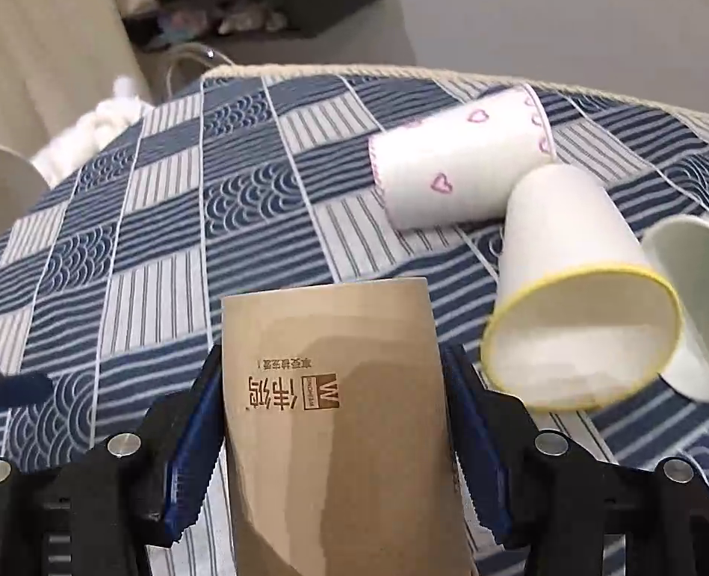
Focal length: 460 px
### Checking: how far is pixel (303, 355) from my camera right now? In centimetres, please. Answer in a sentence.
In this image, the depth of pixel (303, 355) is roughly 8.7 centimetres.

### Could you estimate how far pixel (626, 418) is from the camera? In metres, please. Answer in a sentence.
Relative to the camera, pixel (626, 418) sits at a depth of 0.159 metres.

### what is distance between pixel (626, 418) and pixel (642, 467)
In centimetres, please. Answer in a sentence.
The direct distance between pixel (626, 418) and pixel (642, 467) works out to 2.3 centimetres.

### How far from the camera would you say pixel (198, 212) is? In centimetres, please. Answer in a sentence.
In camera coordinates, pixel (198, 212) has a depth of 31.6 centimetres.

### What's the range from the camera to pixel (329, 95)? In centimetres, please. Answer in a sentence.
In this image, the depth of pixel (329, 95) is roughly 40.0 centimetres.

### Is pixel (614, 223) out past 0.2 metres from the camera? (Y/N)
N

